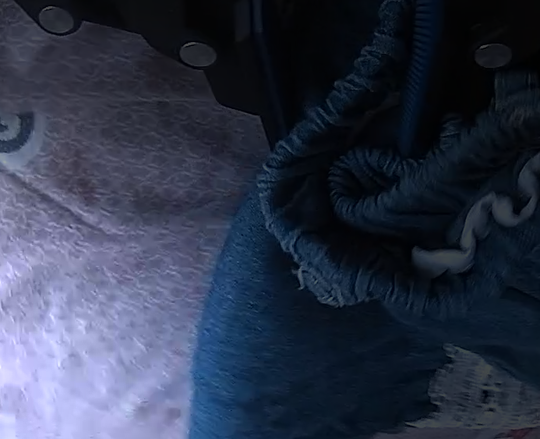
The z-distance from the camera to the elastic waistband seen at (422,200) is 0.090 metres.
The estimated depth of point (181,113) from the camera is 0.108 metres.
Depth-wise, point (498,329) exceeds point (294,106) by 0.039 metres.
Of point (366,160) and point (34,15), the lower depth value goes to point (34,15).
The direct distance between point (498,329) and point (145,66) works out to 0.128 metres.
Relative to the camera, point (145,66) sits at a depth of 0.097 metres.
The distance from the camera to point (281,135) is 0.100 metres.
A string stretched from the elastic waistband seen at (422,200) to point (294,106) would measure 0.033 metres.
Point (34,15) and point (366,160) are 0.070 metres apart.
